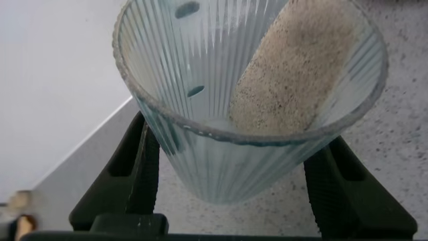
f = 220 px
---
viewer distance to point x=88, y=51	34.8 centimetres
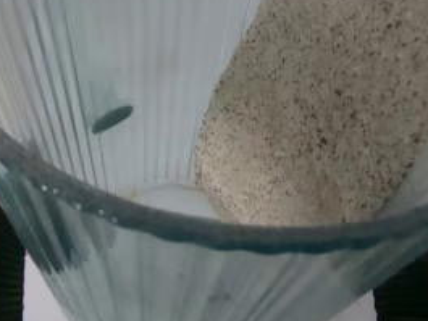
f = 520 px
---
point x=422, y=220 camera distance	5.8 centimetres
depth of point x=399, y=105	11.0 centimetres
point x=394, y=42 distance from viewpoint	11.0 centimetres
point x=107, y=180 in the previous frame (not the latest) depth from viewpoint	7.5 centimetres
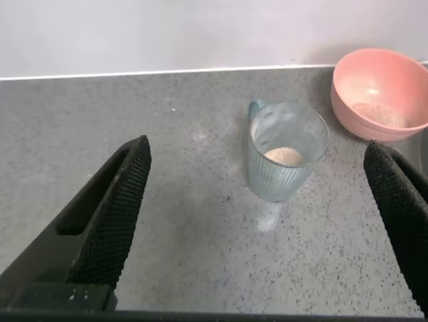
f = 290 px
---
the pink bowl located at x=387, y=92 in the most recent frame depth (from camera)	42.1 centimetres
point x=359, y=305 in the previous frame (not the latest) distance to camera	40.1 centimetres
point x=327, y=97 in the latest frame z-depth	45.8 centimetres
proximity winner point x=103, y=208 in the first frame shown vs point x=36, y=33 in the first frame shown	point x=103, y=208 in the first frame shown
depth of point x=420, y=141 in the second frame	10.5 centimetres
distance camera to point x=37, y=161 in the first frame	67.8 centimetres
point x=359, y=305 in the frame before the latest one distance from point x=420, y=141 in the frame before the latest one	32.3 centimetres
